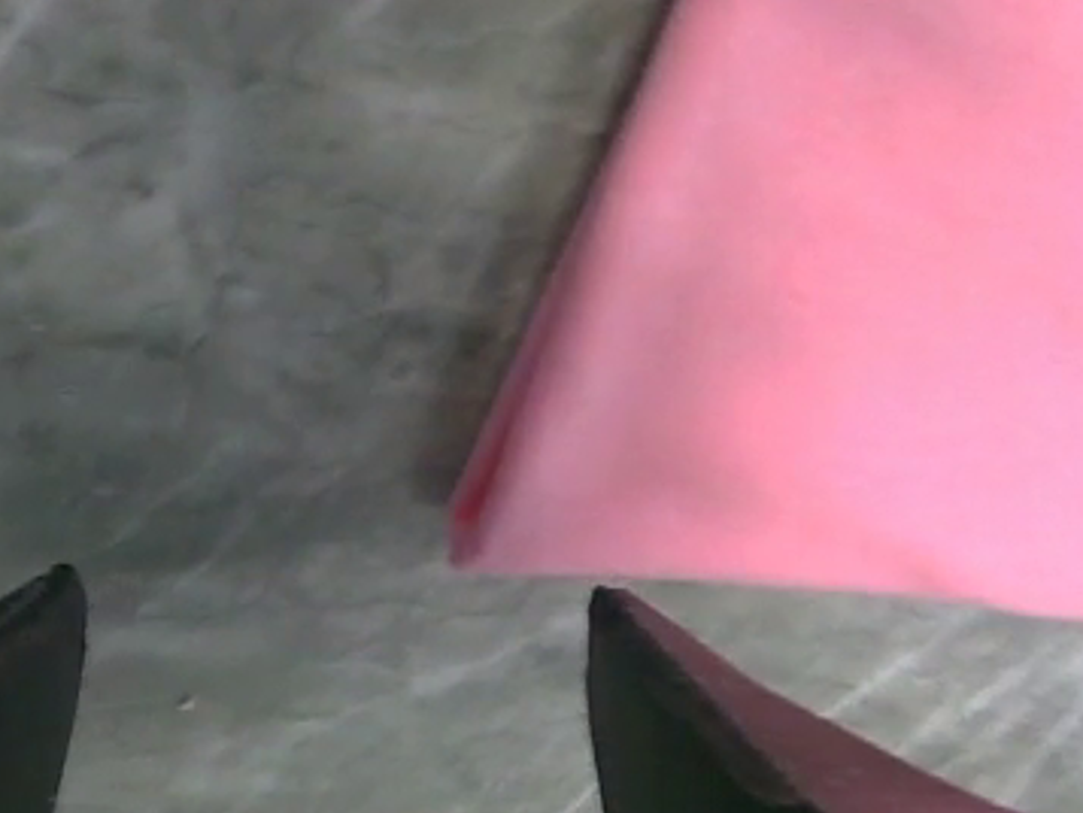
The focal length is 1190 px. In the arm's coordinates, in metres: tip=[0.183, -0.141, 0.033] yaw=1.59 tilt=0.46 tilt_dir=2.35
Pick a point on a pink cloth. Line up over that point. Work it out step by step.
Pink cloth: at (951, 292)
Going straight down, the gripper lands at: (275, 493)
Error right in the image ≈ 0.100 m
Error up in the image ≈ 0.023 m
Image right, in the arm's axes = (cos(yaw), sin(yaw)) = (cos(1.59), sin(1.59)) = (-0.019, 1.000)
Image up, in the arm's axes = (-sin(yaw), cos(yaw)) = (-1.000, -0.019)
Move = error right × image right + error up × image up = 0.100 × (-0.019, 1.000) + 0.023 × (-1.000, -0.019) = (-0.025, 0.100) m
Target = tip + move = (0.183, -0.141) + (-0.025, 0.100) = (0.158, -0.041) m
Length of the move = √((-0.025)² + 0.100²) = 0.103 m
Lined up to begin with (within 0.02 m)? 0.103 ≥ 0.02, so no
